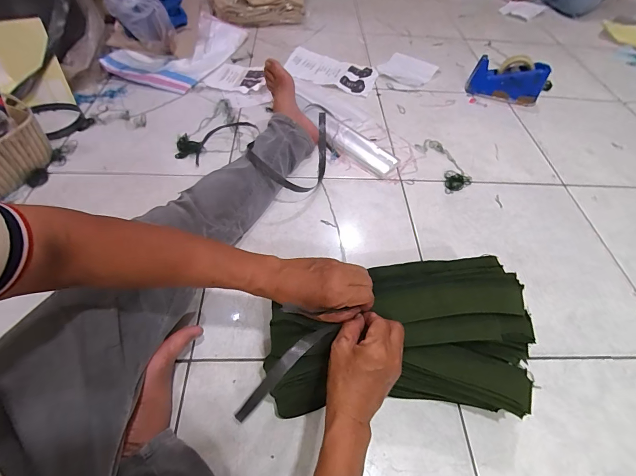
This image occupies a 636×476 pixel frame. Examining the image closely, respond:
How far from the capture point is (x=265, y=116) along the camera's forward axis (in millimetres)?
858

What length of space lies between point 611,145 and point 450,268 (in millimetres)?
784

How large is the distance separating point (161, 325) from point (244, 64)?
0.904m

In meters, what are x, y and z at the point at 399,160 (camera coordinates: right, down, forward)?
(0.196, -0.187, 0.770)

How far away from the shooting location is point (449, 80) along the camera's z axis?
1.026 meters

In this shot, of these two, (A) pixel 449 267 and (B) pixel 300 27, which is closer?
(A) pixel 449 267

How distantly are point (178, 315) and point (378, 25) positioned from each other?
132.5 centimetres

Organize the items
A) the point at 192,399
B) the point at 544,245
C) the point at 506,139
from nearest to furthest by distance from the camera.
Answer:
1. the point at 192,399
2. the point at 544,245
3. the point at 506,139

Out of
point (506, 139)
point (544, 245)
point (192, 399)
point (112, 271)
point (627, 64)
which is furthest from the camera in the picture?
point (627, 64)

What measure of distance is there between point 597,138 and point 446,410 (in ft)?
2.917

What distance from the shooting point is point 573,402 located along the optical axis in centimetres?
49.2

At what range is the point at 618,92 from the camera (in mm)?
1073

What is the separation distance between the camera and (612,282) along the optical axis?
61.8 cm

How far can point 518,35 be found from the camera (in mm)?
1277

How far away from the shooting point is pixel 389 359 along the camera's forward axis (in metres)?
0.339

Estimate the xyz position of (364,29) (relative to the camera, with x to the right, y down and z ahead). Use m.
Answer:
(0.175, -0.796, 1.202)

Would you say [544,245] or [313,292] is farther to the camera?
[544,245]

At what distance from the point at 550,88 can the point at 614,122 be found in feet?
0.669

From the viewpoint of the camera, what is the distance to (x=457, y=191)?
73.5 cm

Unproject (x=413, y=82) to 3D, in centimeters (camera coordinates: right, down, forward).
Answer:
(29.7, -49.1, 99.8)

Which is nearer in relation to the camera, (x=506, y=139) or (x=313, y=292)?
(x=313, y=292)

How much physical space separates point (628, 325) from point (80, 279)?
824 millimetres

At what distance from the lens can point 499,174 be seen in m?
0.782
